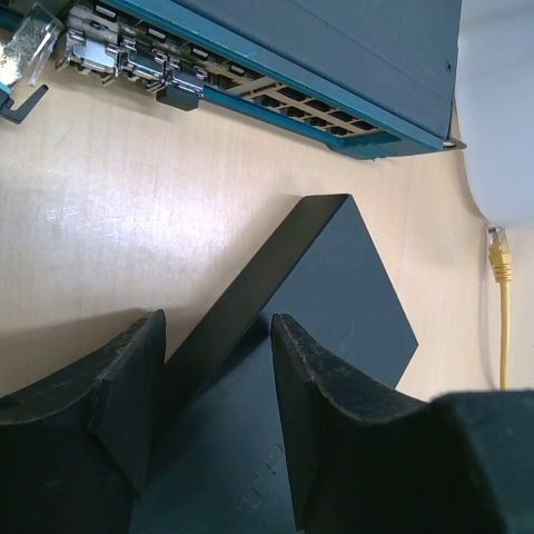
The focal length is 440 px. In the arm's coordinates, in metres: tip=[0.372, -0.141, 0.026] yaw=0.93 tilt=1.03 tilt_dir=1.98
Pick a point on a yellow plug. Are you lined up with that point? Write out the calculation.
Yellow plug: at (501, 258)
Going straight down, the gripper lands at: (209, 318)
Offset right in the image ≈ 0.263 m
Offset up in the image ≈ 0.017 m
Image right, in the arm's axes = (cos(yaw), sin(yaw)) = (cos(0.93), sin(0.93)) = (0.598, 0.802)
Image up, in the arm's axes = (-sin(yaw), cos(yaw)) = (-0.802, 0.598)
Move = offset right × image right + offset up × image up = 0.263 × (0.598, 0.802) + 0.017 × (-0.802, 0.598) = (0.144, 0.221) m
New position = tip + move = (0.372, -0.141) + (0.144, 0.221) = (0.516, 0.080) m
Length of the move = √(0.144² + 0.221²) = 0.264 m
Lined up (within 0.02 m)? 0.264 ≥ 0.02, so no
